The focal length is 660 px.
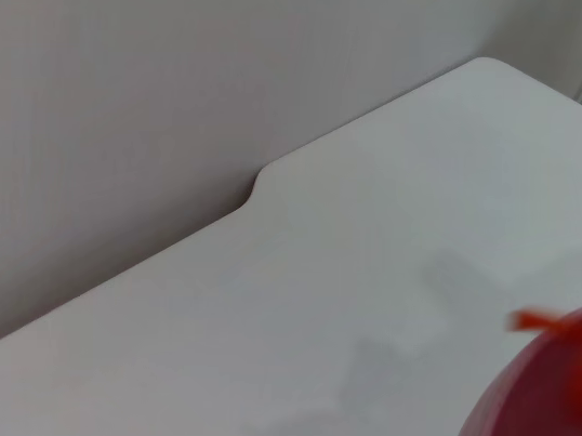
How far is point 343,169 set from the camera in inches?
21.13

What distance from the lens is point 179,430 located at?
1.116ft

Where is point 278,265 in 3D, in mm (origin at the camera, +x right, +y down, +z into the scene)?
(-8, 32, 442)

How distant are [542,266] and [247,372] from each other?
249mm

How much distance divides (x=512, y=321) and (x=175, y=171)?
24.6 centimetres

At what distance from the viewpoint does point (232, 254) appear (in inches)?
17.38

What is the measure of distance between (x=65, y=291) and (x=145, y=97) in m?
0.14

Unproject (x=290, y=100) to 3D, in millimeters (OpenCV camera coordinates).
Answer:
(0, -89, 494)

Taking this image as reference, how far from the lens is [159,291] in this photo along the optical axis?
0.41 metres

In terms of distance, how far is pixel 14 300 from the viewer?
1.276 feet

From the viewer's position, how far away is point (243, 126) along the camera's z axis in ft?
1.53

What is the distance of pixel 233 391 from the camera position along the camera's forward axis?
364 millimetres

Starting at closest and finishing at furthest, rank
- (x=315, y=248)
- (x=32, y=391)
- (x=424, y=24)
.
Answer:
(x=32, y=391)
(x=315, y=248)
(x=424, y=24)

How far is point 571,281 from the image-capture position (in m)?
0.49

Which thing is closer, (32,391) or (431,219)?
(32,391)

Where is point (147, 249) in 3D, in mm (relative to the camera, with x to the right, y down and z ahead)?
(-101, 22, 462)

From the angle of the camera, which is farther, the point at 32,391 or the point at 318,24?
the point at 318,24

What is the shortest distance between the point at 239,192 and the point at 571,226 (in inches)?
10.59

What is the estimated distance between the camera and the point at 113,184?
1.298ft

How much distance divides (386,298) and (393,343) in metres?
0.04

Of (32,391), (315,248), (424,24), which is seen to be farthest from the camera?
(424,24)

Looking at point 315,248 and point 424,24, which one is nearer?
point 315,248

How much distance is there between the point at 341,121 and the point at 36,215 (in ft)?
0.97
